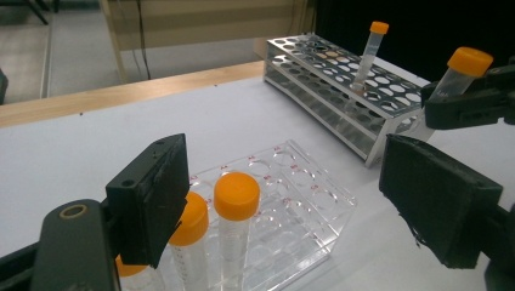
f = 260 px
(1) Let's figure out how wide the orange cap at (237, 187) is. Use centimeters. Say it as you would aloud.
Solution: two centimetres
